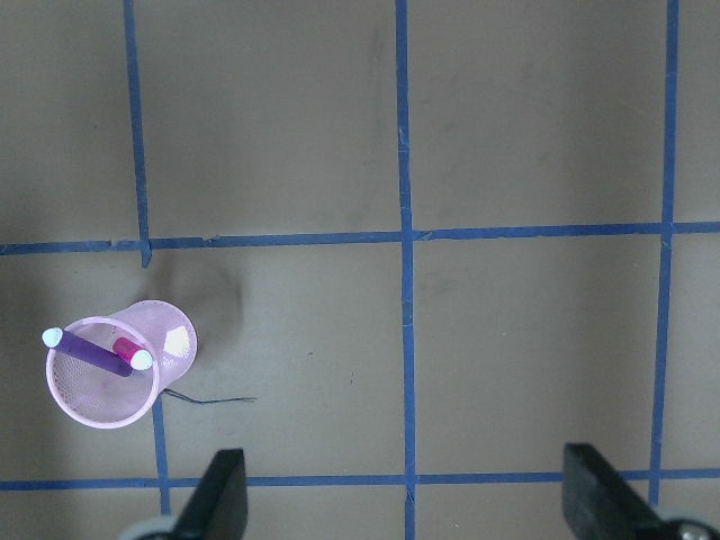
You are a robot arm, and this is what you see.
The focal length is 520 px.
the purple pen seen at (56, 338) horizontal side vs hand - left
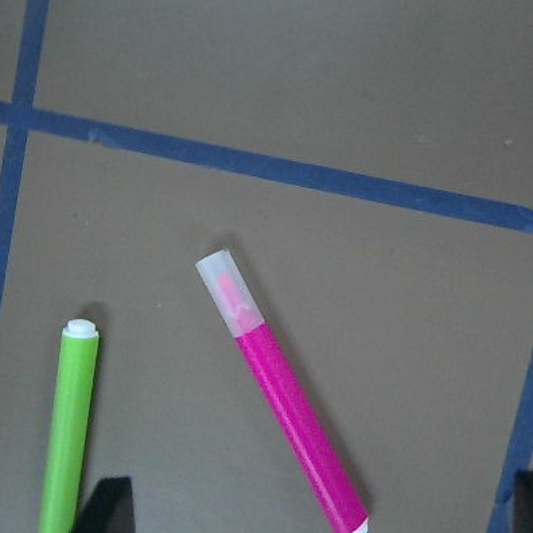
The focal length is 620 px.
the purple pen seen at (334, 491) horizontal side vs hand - right
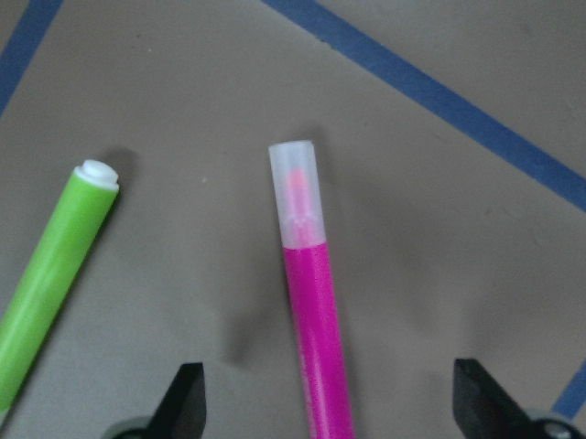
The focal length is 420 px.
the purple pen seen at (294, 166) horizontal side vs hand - left
